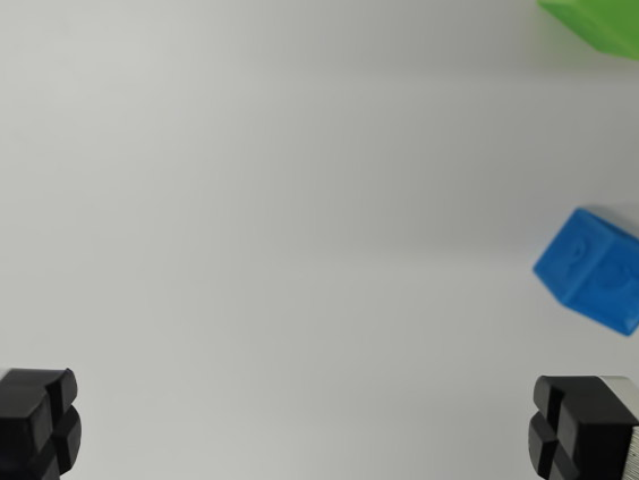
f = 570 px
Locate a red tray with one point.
I don't see the red tray anywhere in the frame.
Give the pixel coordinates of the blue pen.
This image doesn't seem to have a blue pen in it.
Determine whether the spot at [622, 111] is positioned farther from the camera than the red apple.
I can't find the red apple in this picture.
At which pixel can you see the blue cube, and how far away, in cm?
[601, 271], 36 cm
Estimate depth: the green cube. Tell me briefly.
It's 30 cm away.
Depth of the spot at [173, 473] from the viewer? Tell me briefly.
It's about 48 cm away.
